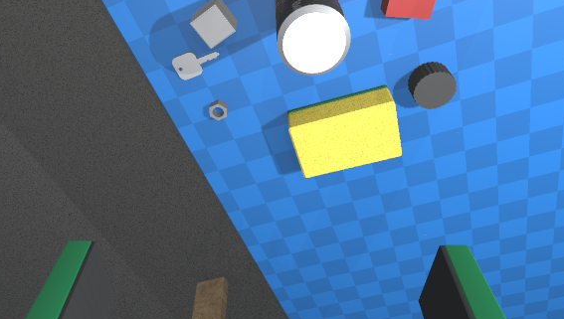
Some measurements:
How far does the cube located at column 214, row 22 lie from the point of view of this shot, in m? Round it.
0.40 meters
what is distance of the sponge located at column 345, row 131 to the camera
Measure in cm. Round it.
47 centimeters
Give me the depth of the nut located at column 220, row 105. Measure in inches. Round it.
19 inches
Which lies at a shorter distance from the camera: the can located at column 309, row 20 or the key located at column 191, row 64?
the can
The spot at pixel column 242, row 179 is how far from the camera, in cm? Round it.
56 centimeters
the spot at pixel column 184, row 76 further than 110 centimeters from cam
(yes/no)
no
